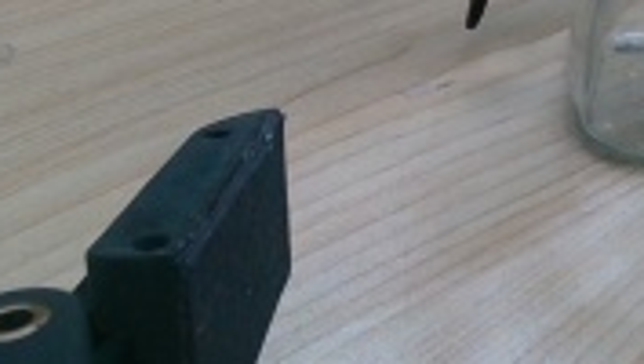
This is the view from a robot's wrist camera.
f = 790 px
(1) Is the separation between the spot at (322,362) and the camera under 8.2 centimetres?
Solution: No.
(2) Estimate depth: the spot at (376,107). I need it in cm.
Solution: Roughly 22.1 centimetres from the viewpoint.
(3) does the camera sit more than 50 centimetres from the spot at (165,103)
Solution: No.
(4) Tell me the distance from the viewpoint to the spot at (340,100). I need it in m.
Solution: The spot at (340,100) sits about 0.223 metres away.
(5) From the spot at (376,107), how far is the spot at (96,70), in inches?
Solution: ~3.1 inches
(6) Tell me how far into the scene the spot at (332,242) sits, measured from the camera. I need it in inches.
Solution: 7.3 inches.
